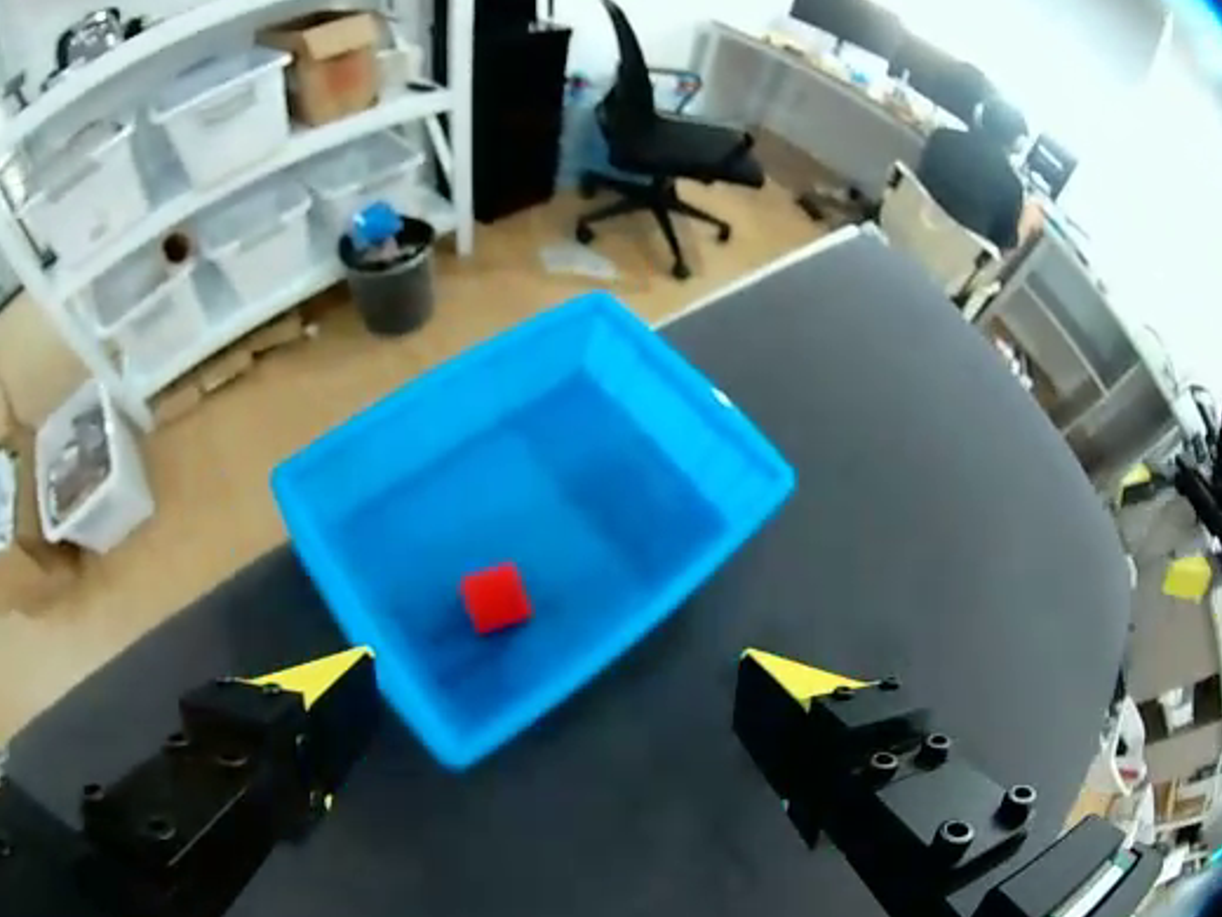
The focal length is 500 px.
> The gripper's maximum opening is 5 cm. Is the red cube at x=494, y=596 too wide to go between the fingers?
nope
> vertically in the picture, does the blue plastic box at x=706, y=436 go down or up to reach the red cube at x=494, y=596?
down
> If the blue plastic box at x=706, y=436 were picked up and set down at the red cube at x=494, y=596, which way would it have moved across the image: left or right?
left
